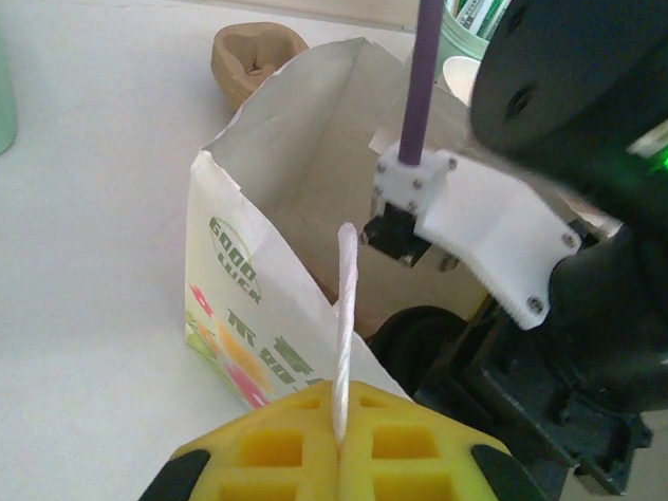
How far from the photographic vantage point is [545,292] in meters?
0.145

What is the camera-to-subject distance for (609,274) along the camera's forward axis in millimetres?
125

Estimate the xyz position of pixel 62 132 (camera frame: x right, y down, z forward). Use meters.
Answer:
(-0.270, -0.117, 0.409)

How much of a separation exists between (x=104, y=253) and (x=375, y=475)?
14.91 inches

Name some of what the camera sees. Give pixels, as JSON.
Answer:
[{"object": "bag", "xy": [248, 302]}]

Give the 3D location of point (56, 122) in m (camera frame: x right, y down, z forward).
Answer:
(-0.278, -0.129, 0.411)

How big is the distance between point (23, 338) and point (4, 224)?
0.345ft

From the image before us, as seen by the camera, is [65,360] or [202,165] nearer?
[202,165]

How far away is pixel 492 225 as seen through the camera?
150 mm

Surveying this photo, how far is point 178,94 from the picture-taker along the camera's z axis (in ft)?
1.561

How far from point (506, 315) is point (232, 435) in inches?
4.24

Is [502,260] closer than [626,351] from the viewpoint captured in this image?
No

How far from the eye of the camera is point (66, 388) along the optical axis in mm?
317

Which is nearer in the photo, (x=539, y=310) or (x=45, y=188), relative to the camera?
(x=539, y=310)

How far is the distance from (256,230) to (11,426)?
28.4cm

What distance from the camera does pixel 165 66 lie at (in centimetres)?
48.8

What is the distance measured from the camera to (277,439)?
73 mm

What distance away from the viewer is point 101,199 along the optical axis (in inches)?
15.41
